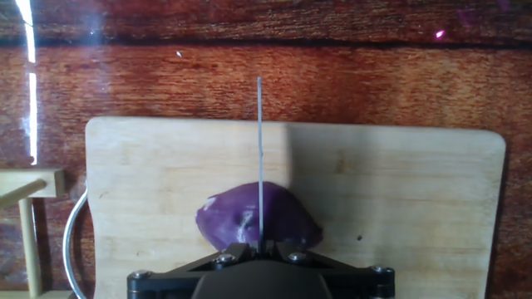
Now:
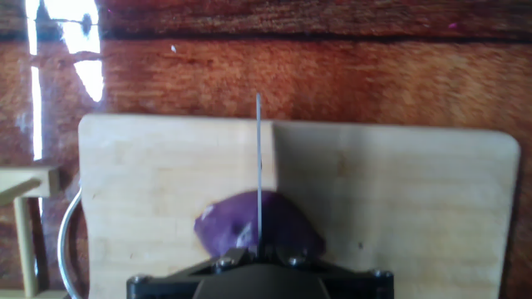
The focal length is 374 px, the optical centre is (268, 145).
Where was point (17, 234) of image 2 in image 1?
[22, 235]
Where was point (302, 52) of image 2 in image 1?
[303, 57]
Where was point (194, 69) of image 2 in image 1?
[198, 73]
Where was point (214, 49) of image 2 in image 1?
[218, 54]
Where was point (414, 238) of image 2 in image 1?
[409, 232]
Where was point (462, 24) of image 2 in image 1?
[453, 31]
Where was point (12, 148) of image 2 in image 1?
[17, 150]
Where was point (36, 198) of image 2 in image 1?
[41, 198]
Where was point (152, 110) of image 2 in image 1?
[158, 113]
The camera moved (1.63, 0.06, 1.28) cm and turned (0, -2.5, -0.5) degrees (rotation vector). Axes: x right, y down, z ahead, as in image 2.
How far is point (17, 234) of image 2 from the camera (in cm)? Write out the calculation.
Same point in image 1: (22, 235)
Lens distortion: small
Corrected for the turn = (22, 235) rotated by (0, 2.5, 0.5) degrees = (44, 231)
Parallax in x = 44 − 17 = 27 px
Pixels from centre = 44 − 268 = -224 px
Depth = (focal length × move right − pixels from centre × move ahead) ÷ parallax = (374 × 1.63 − (-224) × 1.28) ÷ 27 = (609.62 − (-286.72)) ÷ 27 = 896.34 ÷ 27 = 33.2 cm
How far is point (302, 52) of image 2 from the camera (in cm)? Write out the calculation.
Same point in image 1: (303, 57)
Lens distortion: small
Corrected for the turn = (303, 57) rotated by (0, 2.5, 0.5) degrees = (320, 57)
Parallax in x = 320 − 302 = 18 px
Pixels from centre = 320 − 268 = 52 px
Depth = (focal length × move right − pixels from centre × move ahead) ÷ parallax = (374 × 1.63 − 52 × 1.28) ÷ 18 = (609.62 − 66.56) ÷ 18 = 543.06 ÷ 18 = 30.2 cm
